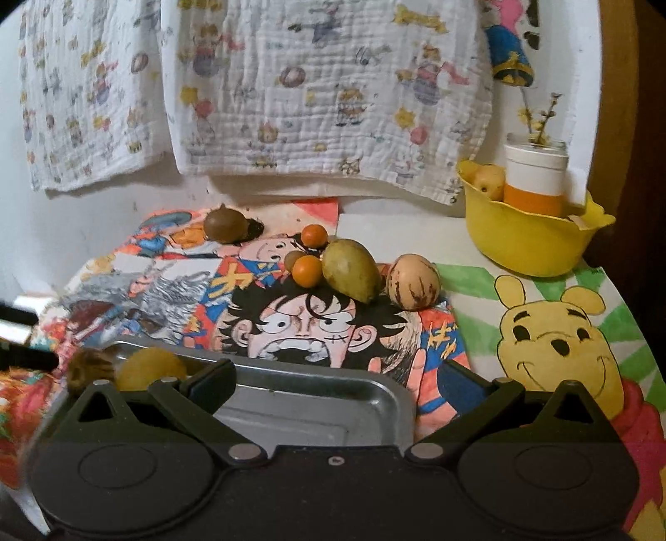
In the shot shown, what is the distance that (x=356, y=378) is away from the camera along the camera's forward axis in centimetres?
22.6

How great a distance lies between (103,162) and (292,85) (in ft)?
1.33

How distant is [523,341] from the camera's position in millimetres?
260

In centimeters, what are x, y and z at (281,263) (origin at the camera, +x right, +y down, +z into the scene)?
(-6.9, -3.0, 38.1)

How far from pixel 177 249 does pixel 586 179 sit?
590 millimetres

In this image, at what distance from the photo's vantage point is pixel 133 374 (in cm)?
16.6

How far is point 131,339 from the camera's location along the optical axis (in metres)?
0.26

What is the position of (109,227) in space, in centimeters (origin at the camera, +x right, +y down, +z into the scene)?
(-50.8, -13.4, 54.9)

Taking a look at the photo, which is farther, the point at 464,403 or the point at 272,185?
the point at 272,185

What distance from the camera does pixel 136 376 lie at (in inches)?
6.51

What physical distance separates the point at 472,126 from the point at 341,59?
200 millimetres

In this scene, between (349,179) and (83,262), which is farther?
(83,262)

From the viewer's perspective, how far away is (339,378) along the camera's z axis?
22.7 centimetres

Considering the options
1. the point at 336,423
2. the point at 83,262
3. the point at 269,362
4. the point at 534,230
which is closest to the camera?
the point at 336,423

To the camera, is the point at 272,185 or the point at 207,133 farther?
the point at 272,185

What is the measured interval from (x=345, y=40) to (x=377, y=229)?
0.28 meters

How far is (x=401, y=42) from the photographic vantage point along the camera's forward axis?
0.998 ft

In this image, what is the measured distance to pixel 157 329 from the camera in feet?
0.93

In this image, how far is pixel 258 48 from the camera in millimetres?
326

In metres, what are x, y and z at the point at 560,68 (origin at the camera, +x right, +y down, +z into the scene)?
(0.345, -0.338, 0.295)

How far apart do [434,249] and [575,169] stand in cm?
23.7

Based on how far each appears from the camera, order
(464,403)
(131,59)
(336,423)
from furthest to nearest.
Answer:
(131,59), (336,423), (464,403)

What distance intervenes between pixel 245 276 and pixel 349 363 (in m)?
0.17
